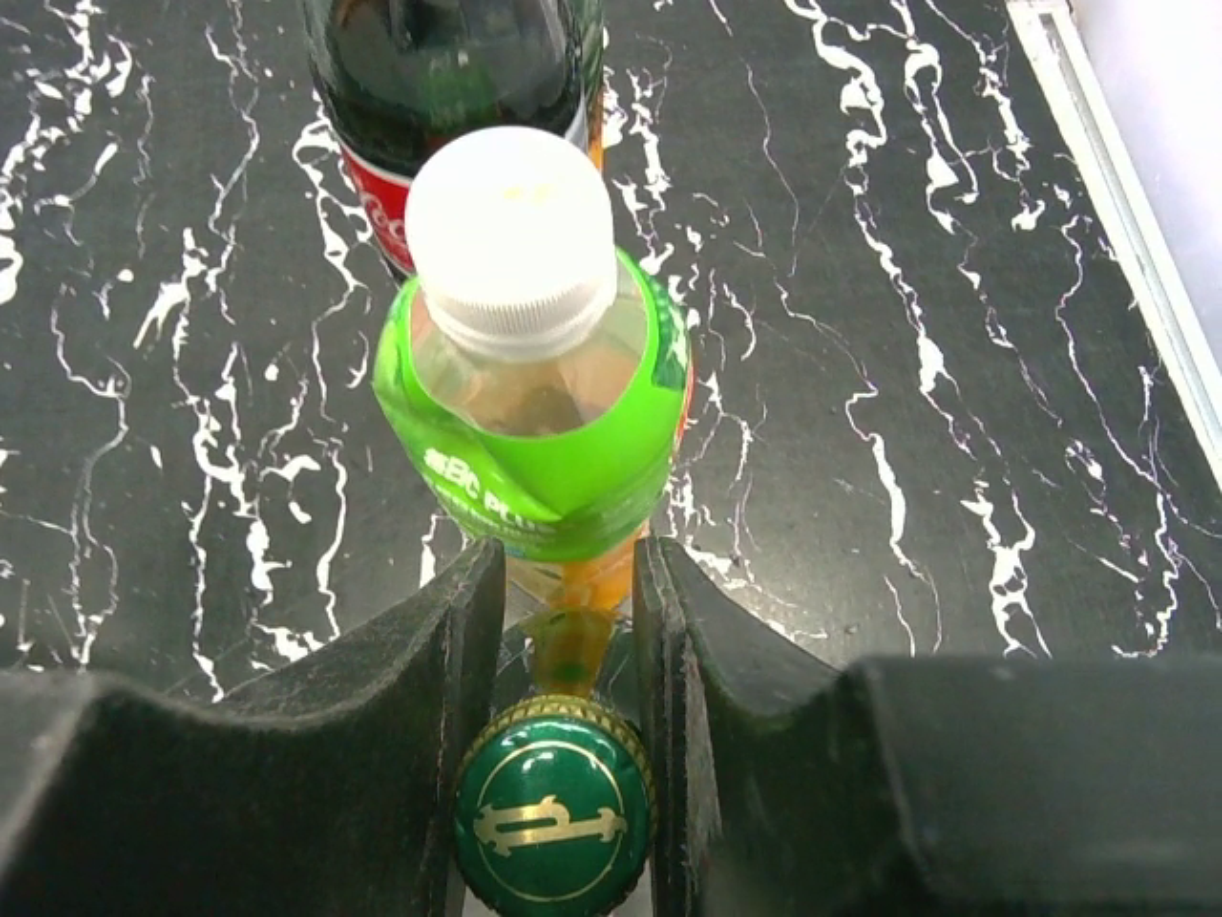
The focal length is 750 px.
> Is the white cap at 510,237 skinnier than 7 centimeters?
yes
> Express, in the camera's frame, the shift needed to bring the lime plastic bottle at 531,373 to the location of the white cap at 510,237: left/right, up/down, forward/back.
left 0.1 centimeters, up 1.7 centimeters, back 1.7 centimeters
